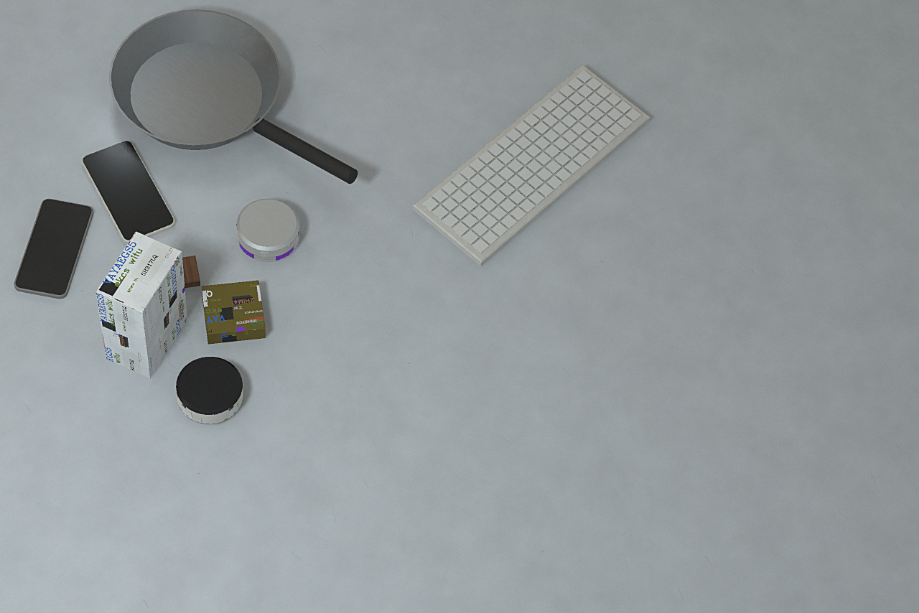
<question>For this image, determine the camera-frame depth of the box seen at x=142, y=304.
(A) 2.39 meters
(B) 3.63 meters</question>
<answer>A</answer>
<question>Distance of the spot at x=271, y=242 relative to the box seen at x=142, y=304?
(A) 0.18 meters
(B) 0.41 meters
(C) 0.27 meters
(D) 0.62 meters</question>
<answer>C</answer>
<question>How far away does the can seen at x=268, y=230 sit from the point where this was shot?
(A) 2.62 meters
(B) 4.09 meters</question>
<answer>A</answer>
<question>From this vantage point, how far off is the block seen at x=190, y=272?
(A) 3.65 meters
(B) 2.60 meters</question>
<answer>B</answer>
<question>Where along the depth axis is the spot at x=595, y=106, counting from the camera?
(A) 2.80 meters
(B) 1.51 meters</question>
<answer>A</answer>
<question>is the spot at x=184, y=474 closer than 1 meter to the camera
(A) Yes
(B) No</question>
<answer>B</answer>
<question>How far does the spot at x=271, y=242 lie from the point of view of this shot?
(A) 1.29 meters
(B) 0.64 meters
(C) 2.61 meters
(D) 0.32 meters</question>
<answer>C</answer>
